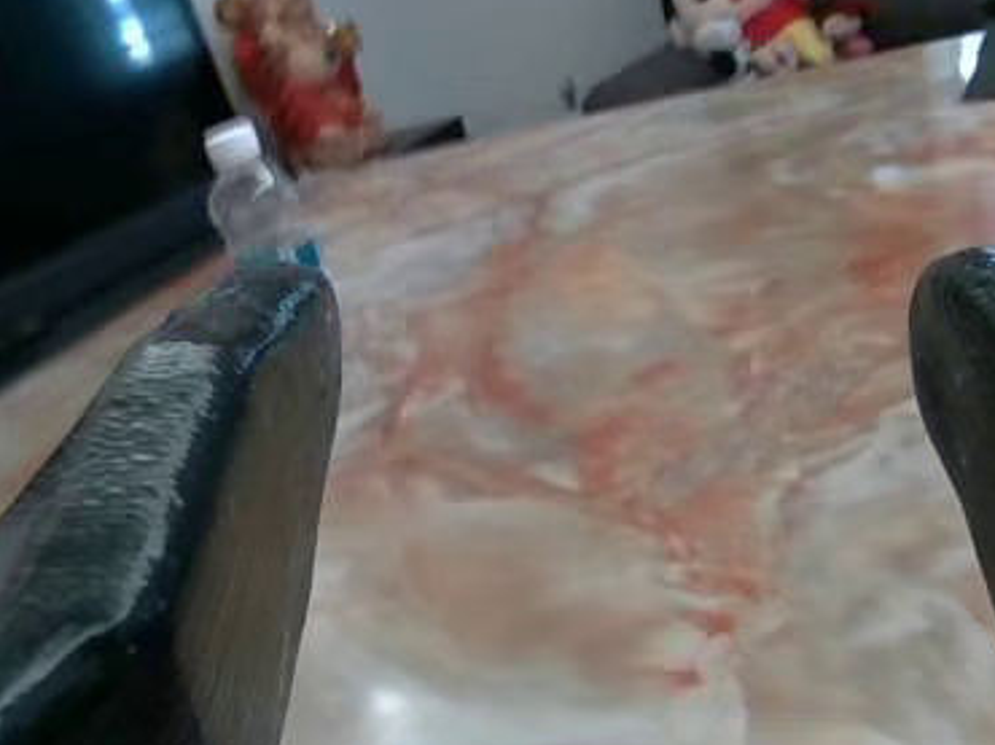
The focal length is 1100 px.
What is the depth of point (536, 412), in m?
0.487
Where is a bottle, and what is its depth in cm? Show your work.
Pixel: (256, 205)
Edge pixels: (210, 216), (293, 186)
Apparent size = √((293 - 210)² + (216 - 186)²) = 88 px
True size ≈ 5.1 cm
Distance from the camera = focal length · true size / apparent size = 1100 · 5.1 / 88 = 63.8 cm
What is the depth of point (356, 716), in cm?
33.2
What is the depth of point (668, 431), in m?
0.436
